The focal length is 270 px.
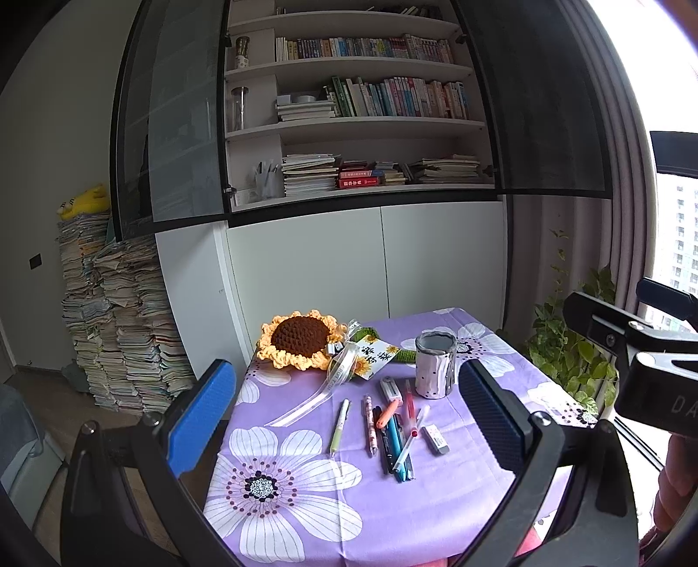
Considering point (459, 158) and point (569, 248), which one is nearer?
point (569, 248)

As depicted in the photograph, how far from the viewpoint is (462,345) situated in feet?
1.89

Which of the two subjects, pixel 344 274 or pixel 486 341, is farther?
pixel 344 274

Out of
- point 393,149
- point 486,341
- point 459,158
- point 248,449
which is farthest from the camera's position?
point 393,149

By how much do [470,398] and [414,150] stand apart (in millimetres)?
1281

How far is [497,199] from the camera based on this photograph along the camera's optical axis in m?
0.96

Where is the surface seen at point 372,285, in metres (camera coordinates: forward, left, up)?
(0.952, -0.077, -0.002)

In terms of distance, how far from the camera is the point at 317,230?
0.87 metres

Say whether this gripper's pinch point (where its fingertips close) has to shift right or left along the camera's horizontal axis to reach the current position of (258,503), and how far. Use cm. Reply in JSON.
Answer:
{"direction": "left", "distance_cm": 11.8}

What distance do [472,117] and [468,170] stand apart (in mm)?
261

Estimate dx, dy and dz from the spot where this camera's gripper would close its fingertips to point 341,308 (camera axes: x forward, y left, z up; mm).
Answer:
(827, 33, -46)

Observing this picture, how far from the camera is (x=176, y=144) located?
683mm

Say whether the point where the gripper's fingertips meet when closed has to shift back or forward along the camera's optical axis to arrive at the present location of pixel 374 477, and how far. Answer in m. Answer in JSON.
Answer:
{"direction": "forward", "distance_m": 0.153}

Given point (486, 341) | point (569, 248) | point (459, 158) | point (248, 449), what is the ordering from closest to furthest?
point (248, 449) → point (486, 341) → point (569, 248) → point (459, 158)

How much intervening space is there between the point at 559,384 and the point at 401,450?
0.62 meters

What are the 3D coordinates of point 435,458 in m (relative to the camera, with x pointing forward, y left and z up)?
(0.299, -0.116, -0.237)

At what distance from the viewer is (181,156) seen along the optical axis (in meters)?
0.70

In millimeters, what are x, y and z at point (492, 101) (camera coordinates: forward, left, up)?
(811, -594, 770)

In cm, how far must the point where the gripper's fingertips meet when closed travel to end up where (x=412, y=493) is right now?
26.4

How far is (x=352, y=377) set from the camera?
1.624ft

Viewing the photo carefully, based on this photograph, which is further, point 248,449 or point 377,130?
point 377,130

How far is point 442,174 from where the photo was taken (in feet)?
3.30

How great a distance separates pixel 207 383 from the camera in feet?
0.29

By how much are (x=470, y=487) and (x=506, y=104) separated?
3.890 ft

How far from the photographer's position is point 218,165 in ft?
2.45

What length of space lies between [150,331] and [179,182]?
0.63m

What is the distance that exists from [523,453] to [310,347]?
52.1 cm
